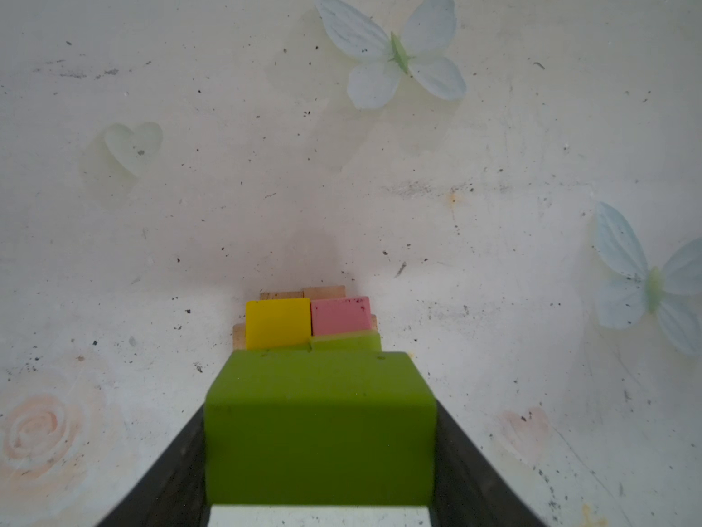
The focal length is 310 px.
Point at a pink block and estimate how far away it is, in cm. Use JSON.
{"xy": [339, 316], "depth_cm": 14.3}
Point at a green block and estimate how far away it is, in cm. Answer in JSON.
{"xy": [321, 422], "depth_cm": 8.0}
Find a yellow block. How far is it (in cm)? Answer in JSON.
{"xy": [276, 319], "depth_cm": 13.9}
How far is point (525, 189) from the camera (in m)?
0.216
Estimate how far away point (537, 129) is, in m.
0.225
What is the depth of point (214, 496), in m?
0.081
